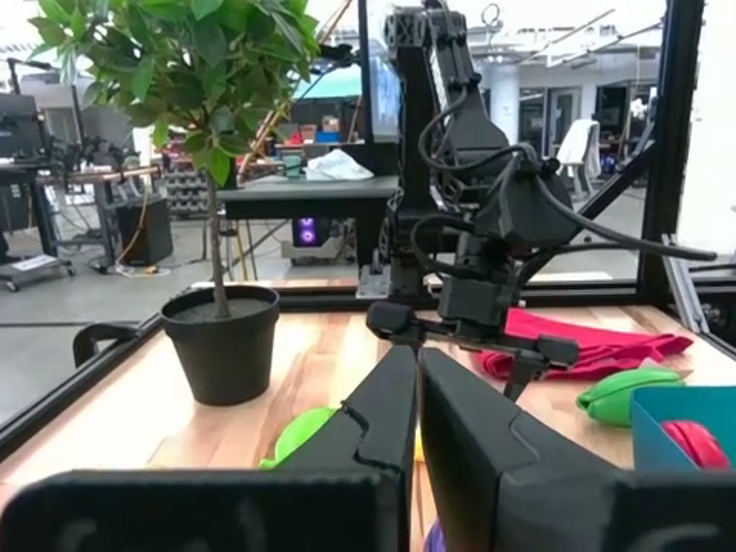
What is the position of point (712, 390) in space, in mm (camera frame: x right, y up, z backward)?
(271, -90, -384)

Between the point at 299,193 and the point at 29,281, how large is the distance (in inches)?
140.02

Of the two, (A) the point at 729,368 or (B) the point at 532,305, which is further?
(B) the point at 532,305

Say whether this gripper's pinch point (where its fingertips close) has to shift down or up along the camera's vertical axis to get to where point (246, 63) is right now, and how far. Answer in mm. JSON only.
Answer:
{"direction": "up", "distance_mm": 206}

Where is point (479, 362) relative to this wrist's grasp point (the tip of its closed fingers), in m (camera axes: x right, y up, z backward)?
(0.120, -0.082, -0.472)

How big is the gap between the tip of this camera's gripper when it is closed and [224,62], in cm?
40.1

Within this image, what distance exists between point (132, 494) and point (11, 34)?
5.45 meters

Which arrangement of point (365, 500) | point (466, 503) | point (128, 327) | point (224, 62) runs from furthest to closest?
1. point (128, 327)
2. point (224, 62)
3. point (466, 503)
4. point (365, 500)

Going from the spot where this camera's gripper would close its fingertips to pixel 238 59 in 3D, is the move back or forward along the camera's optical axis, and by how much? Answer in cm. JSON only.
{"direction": "forward", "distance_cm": 31.9}

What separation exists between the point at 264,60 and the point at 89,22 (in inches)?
5.57

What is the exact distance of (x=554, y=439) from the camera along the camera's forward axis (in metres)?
0.07

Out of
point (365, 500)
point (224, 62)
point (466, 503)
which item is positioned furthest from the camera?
point (224, 62)

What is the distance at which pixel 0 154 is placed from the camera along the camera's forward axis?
371.5cm

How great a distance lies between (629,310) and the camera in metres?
0.73

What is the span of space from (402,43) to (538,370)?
42.0cm

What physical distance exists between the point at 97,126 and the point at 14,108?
1.820 feet

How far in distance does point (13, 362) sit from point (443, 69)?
9.025 ft

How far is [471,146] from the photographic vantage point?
46.8 cm

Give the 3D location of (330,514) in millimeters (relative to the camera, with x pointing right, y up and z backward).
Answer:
(-3, -17, -35)

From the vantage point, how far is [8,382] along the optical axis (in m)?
2.26

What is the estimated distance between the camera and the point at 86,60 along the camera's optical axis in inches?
17.33

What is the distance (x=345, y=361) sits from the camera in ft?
1.96

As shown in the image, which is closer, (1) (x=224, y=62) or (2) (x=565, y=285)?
(1) (x=224, y=62)

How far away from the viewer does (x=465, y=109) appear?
49.1 cm

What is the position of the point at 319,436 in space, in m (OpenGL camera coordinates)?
(-0.006, -0.021, -0.066)

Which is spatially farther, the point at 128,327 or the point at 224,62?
the point at 128,327

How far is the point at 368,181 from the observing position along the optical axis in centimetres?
119.4
